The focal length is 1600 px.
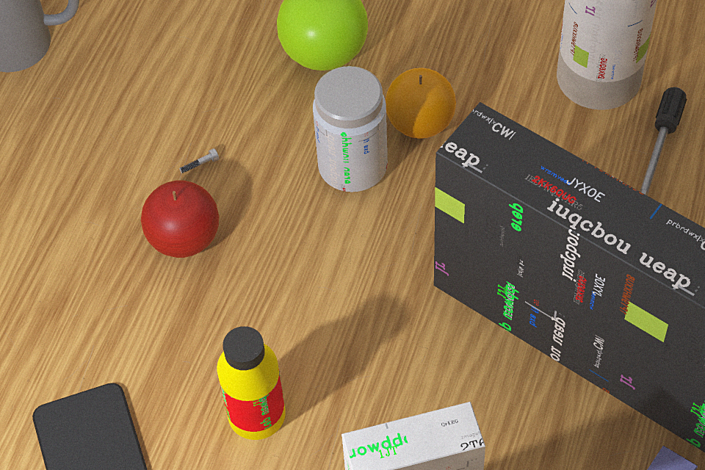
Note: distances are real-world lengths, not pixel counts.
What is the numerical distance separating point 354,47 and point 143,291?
28.7 centimetres

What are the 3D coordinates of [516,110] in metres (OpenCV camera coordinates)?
(0.146, -0.111, 1.422)

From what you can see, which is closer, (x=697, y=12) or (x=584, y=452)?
(x=584, y=452)

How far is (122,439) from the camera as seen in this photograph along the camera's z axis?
4.117ft

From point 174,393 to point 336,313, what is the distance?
0.485 ft

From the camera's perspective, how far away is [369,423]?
1264 millimetres

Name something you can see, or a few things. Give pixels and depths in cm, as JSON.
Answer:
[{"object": "bolt", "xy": [201, 161], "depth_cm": 139.5}, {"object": "screwdriver", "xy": [665, 127], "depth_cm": 139.0}]

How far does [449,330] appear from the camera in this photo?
4.284 feet

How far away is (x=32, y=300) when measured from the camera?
1335mm

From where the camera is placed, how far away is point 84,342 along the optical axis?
1.312 metres

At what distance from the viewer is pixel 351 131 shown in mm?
1305

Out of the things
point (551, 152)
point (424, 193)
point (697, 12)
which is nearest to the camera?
point (551, 152)

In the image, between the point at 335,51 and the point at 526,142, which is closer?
the point at 526,142

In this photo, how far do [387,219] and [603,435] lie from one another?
0.865ft

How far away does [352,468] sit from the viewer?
1080 mm

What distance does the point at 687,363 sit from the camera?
1.158 metres

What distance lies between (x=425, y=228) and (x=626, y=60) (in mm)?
224

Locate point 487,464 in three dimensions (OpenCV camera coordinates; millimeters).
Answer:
(104, 178, 1242)
